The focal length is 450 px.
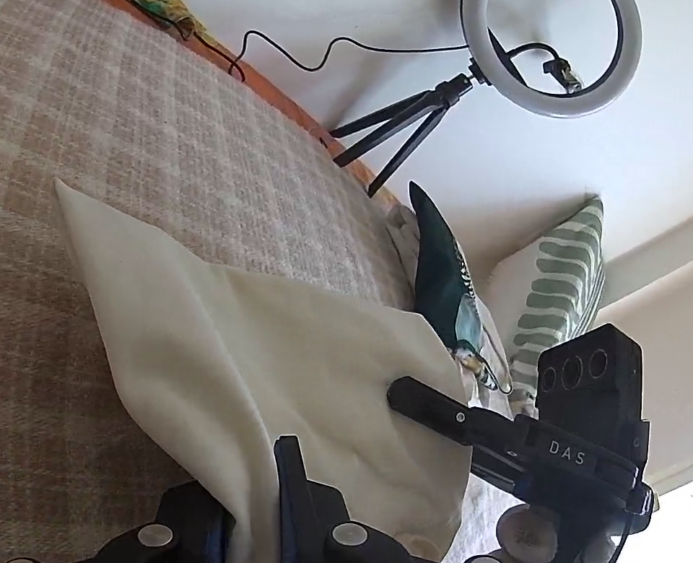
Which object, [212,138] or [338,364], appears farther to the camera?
[212,138]

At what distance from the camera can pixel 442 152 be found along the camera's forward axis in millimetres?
712

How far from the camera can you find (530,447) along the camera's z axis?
18.6 centimetres

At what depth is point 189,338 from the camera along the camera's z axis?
0.338 feet

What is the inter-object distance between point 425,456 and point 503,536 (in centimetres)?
8.5

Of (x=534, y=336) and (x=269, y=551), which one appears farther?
(x=534, y=336)

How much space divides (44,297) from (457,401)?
0.20 metres

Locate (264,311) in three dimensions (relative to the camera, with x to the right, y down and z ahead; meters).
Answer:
(-0.034, 0.012, 0.181)

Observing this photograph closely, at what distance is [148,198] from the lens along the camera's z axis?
213mm

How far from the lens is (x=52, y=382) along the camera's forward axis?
0.405 ft

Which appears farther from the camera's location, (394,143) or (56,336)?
(394,143)

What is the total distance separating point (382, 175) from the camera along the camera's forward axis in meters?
0.57

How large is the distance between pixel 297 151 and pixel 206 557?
0.41 m

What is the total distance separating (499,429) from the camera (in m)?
0.20

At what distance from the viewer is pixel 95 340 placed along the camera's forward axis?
0.482 feet

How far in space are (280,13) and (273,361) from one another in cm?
42.1

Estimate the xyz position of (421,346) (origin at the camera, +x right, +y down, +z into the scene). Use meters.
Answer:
(0.042, 0.034, 0.239)
